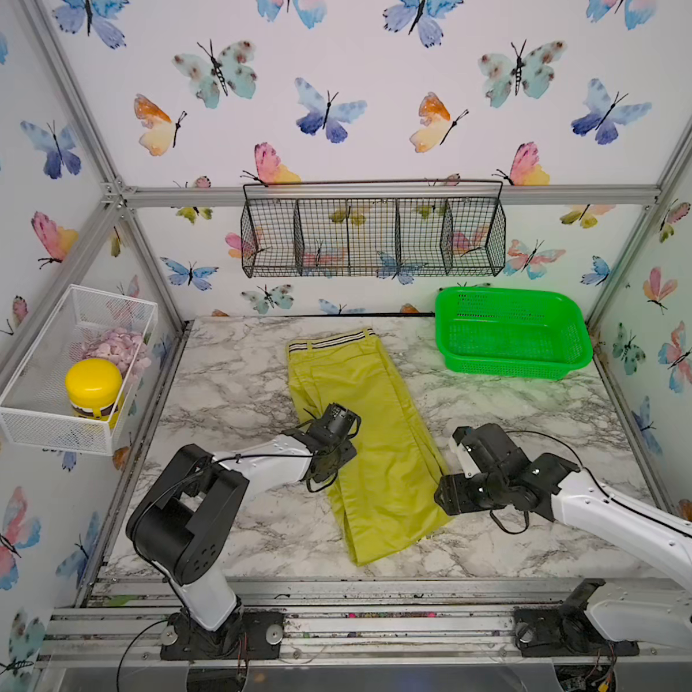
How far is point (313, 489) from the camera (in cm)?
92.9
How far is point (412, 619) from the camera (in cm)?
77.8
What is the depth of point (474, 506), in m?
0.737
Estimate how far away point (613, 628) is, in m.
0.608
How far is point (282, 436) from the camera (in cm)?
67.7
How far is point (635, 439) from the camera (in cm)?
104.1
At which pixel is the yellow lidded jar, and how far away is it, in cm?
(92, 386), 64.3 cm
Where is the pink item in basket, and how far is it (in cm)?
(124, 348), 70.1 cm
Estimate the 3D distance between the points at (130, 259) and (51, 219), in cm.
25.0
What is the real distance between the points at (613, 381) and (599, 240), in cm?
37.9
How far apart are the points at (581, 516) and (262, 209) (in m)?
0.835
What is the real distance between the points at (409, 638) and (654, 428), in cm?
73.1
